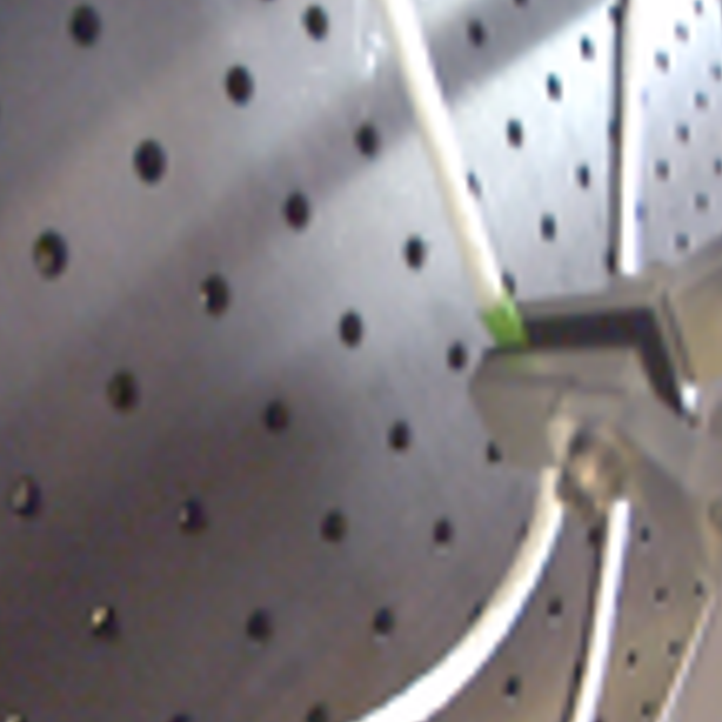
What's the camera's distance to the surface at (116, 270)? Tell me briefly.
Roughly 13.3 centimeters from the viewpoint.
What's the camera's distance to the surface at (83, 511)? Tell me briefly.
Roughly 12.9 centimeters from the viewpoint.
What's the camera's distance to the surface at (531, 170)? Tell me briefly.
Roughly 20.4 centimeters from the viewpoint.
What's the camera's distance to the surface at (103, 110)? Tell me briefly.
Roughly 13.0 centimeters from the viewpoint.
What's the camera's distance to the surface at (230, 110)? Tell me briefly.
Roughly 14.6 centimeters from the viewpoint.
